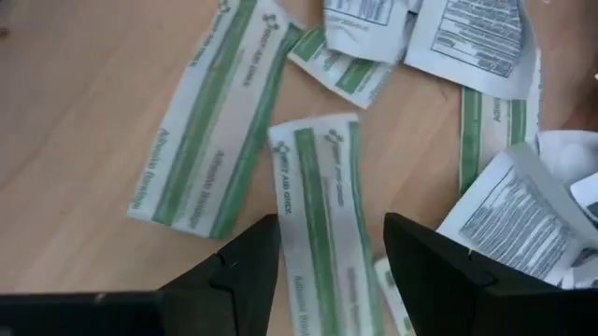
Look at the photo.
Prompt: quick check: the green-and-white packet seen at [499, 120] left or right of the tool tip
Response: right

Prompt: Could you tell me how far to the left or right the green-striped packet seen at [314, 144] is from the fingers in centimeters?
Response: 0.6 left

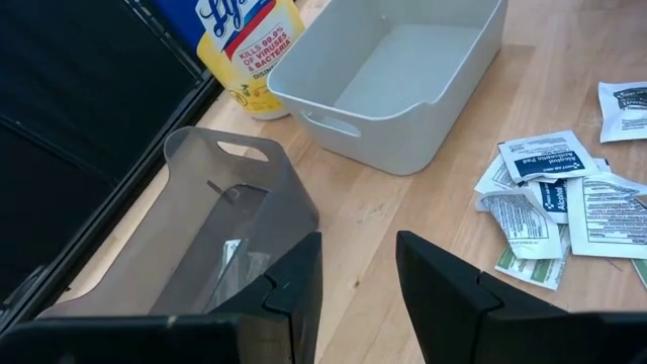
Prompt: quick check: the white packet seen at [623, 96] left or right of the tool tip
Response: right

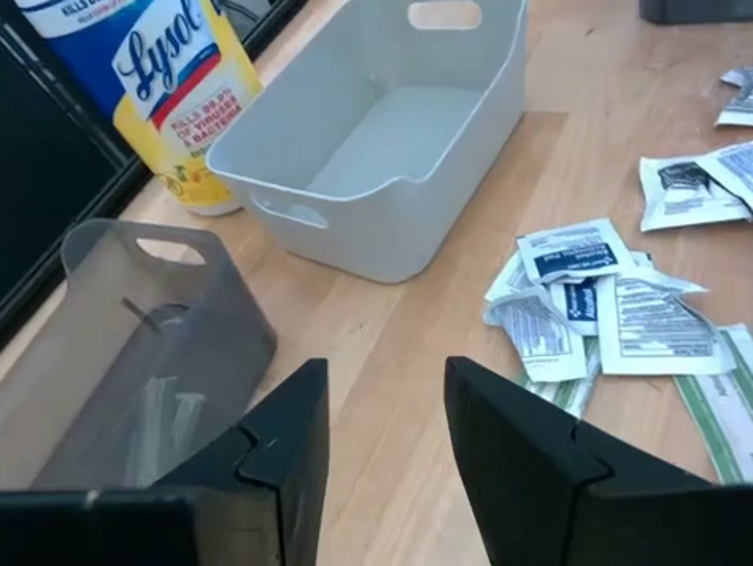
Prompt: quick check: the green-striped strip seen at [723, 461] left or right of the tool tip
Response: right

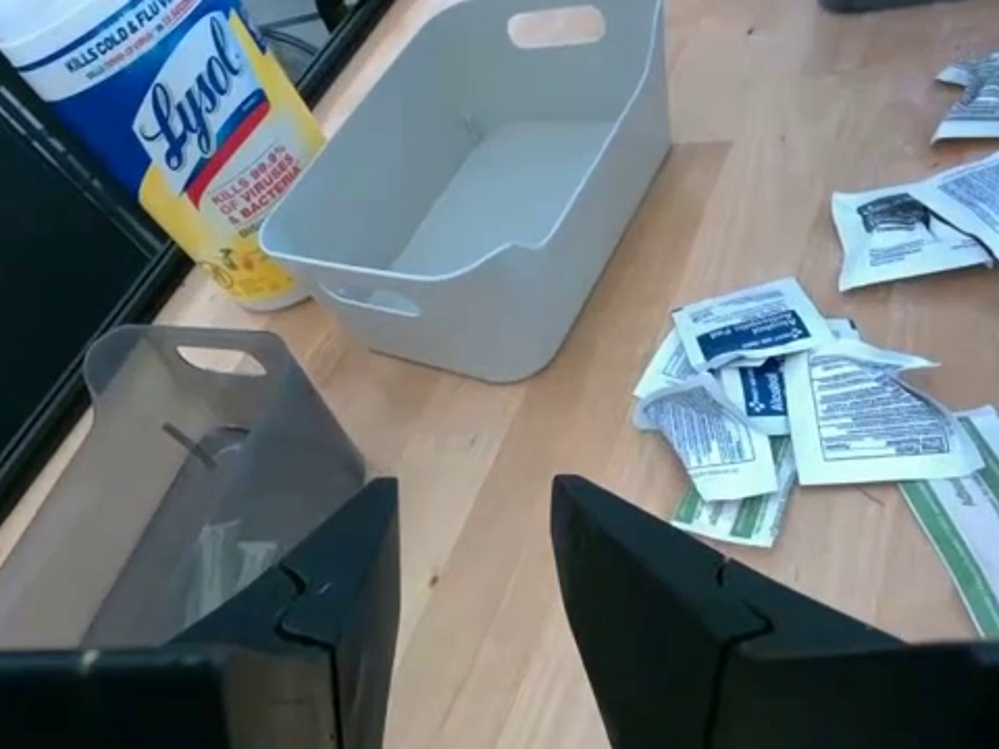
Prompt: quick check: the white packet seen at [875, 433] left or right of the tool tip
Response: right

